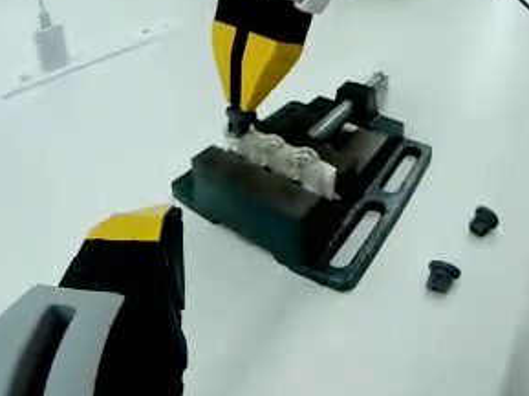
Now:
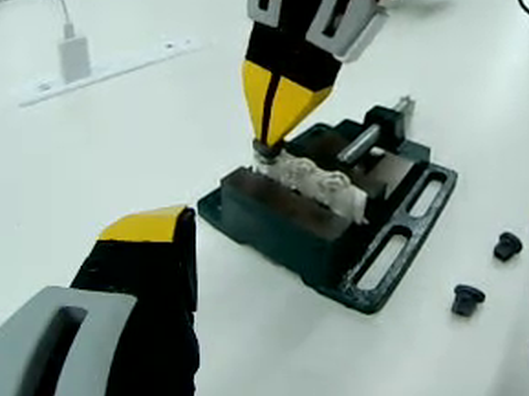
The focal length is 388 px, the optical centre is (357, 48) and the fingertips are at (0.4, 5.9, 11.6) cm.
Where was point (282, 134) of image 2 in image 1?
[252, 101]
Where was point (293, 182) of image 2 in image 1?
[263, 159]
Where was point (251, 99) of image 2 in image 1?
[220, 60]
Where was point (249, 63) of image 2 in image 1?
[218, 23]
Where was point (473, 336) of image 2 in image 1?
[450, 313]
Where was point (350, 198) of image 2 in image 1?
[319, 174]
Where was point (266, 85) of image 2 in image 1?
[232, 39]
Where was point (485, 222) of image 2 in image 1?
[460, 197]
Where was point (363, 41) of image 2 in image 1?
out of view
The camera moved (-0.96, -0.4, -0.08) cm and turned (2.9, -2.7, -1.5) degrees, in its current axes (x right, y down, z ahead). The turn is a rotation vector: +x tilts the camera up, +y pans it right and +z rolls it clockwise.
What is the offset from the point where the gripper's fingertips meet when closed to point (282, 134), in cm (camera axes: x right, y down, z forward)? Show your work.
Same point in image 1: (252, 101)
Lens distortion: too large to triangulate
Depth ≈ 21.0 cm
Right of the camera ≈ -4.2 cm
Down from the camera ≈ 4.8 cm
From the fingertips = (right, down, depth) − fingertips = (-4.2, 4.8, 21.0) − (0.4, 5.9, 11.6) = (-4.6, -1.1, 9.4) cm
Between the fingers? no
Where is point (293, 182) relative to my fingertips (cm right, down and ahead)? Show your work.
Same point in image 1: (263, 159)
Lens distortion: too large to triangulate
Depth ≈ 21.2 cm
Right of the camera ≈ -3.7 cm
Down from the camera ≈ 7.7 cm
From the fingertips = (right, down, depth) − fingertips = (-3.7, 7.7, 21.2) − (0.4, 5.9, 11.6) = (-4.1, 1.8, 9.6) cm
Between the fingers? no
